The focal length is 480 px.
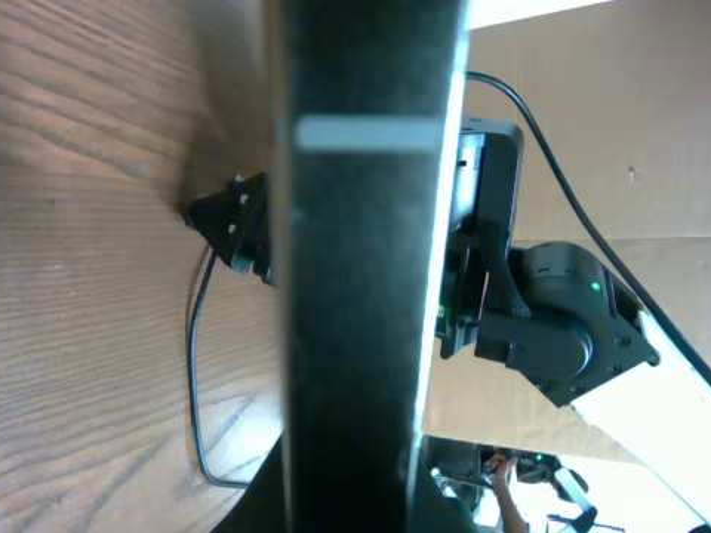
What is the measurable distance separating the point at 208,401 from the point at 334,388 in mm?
359

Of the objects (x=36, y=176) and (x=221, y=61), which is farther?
(x=221, y=61)

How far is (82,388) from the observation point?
0.276m

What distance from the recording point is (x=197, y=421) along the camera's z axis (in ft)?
1.205

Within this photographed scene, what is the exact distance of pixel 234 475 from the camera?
411 millimetres

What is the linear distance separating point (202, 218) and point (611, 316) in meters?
0.261

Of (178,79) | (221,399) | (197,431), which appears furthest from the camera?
(221,399)

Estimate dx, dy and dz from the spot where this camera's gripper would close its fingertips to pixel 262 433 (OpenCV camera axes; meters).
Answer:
(-0.084, 0.123, 0.356)

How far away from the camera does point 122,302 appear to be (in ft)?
0.986

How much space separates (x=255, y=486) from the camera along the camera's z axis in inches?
2.52

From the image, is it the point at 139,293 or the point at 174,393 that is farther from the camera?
the point at 174,393

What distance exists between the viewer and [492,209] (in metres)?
0.248

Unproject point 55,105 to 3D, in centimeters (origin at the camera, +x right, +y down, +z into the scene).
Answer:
(-16.5, -8.9, 25.8)

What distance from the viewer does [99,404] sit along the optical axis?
0.286 m

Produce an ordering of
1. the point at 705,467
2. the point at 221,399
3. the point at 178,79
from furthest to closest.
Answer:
1. the point at 221,399
2. the point at 178,79
3. the point at 705,467

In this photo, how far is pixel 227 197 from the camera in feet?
1.085

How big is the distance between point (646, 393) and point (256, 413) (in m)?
0.315

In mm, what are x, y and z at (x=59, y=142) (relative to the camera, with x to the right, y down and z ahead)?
(-164, -69, 260)

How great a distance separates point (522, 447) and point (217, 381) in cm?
76.7

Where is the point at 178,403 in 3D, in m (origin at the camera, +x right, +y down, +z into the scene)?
(-0.130, 0.100, 0.347)

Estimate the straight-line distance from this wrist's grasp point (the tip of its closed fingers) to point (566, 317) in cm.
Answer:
18.8

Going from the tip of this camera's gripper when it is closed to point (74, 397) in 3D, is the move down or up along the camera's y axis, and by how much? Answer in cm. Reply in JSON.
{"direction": "down", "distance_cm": 4.2}

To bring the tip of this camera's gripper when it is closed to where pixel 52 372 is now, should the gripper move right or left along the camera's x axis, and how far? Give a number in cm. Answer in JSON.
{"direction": "left", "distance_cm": 16.3}

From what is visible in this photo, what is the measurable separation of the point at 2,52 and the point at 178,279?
0.170m

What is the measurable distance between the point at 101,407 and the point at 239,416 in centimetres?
14.6

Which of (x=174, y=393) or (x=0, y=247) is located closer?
(x=0, y=247)

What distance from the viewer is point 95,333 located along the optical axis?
0.931 ft
